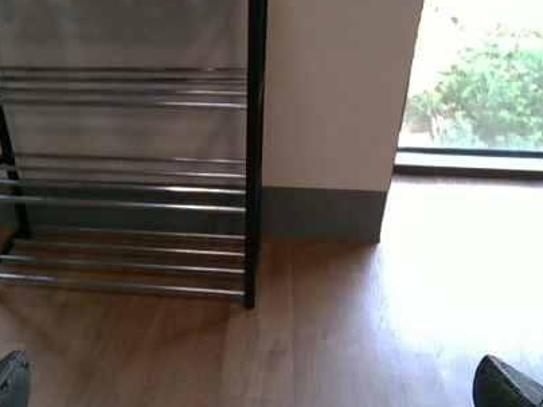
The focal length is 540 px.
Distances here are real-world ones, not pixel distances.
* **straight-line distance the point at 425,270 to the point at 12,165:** 866 mm
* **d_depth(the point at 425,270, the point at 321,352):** 223 mm
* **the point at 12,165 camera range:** 1075 mm
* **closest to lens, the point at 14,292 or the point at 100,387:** the point at 100,387
